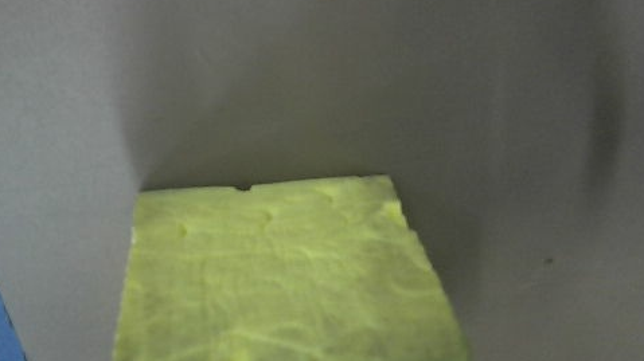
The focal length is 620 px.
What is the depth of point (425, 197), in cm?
15.8
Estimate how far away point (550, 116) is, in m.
0.15
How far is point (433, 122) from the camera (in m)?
0.15
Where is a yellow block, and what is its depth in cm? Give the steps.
Location: (291, 342)
Opposite edges: (118, 325), (456, 325)
Size in pixels = 456 − 118 = 338 px
Real size ≈ 5.8 cm
Depth = focal length × real size ÷ size in pixels = 620 × 5.8 ÷ 338 = 10.6 cm
